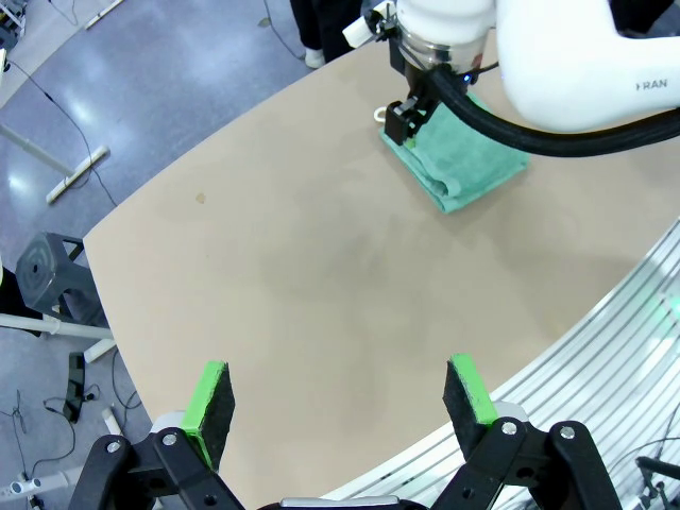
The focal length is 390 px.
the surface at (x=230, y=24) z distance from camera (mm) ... 1887
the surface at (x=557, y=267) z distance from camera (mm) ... 508
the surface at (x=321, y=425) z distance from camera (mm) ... 502
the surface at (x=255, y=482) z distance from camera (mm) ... 491
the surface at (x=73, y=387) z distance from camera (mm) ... 1435
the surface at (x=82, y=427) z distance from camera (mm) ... 1431
